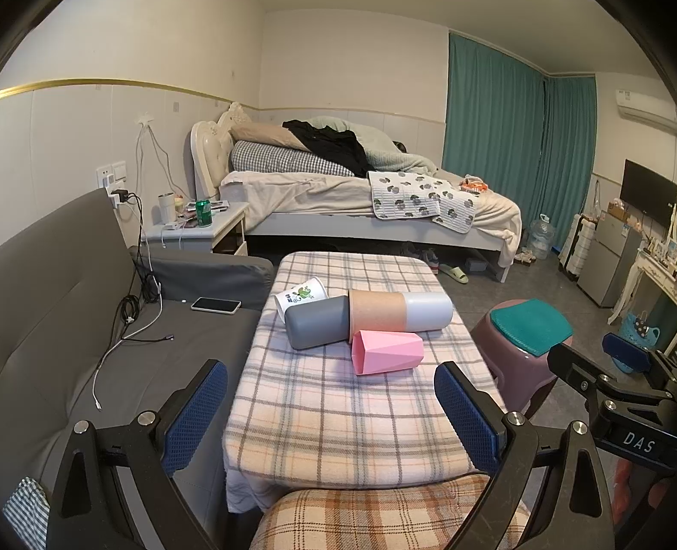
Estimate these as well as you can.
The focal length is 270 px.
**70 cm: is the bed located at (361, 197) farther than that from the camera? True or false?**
true

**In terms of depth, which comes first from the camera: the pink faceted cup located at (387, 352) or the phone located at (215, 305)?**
The pink faceted cup, by the look of it.

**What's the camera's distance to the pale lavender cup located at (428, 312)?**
Roughly 43.1 cm from the viewpoint.

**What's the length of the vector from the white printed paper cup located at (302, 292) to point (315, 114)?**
About 269.6 cm apart.

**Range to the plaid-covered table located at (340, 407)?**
31.8 cm, roughly.

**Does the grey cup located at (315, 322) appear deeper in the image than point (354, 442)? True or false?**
true

